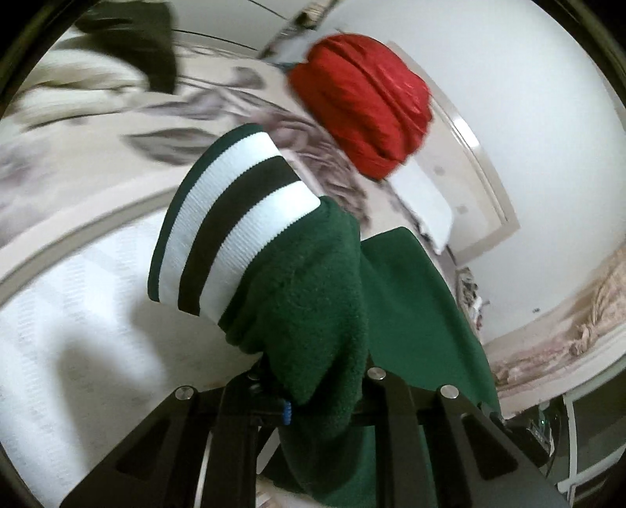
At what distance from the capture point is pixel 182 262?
8.2 centimetres

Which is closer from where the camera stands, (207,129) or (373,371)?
(373,371)

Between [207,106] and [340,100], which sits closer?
[207,106]

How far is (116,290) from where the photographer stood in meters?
0.166

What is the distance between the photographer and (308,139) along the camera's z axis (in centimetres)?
59.9

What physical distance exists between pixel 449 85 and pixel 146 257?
5.161 ft

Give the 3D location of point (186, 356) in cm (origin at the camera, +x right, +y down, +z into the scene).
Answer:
(-12.3, 8.8, 19.4)

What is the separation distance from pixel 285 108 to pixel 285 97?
94 millimetres

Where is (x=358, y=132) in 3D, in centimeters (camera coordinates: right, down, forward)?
(14.2, -42.8, 68.0)

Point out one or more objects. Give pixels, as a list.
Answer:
- dark garment [137, 42]
- patterned bedspread [98, 129]
- bed [78, 293]

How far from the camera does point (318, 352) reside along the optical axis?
7.2 centimetres

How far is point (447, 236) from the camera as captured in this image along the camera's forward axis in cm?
107.7

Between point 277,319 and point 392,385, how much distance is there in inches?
1.72

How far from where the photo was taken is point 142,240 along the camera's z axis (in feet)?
0.667

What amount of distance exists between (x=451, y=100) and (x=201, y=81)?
1.303 m

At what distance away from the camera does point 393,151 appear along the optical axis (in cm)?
72.1

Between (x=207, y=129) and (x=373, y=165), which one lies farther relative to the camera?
(x=373, y=165)

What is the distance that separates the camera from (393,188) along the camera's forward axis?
0.976 meters
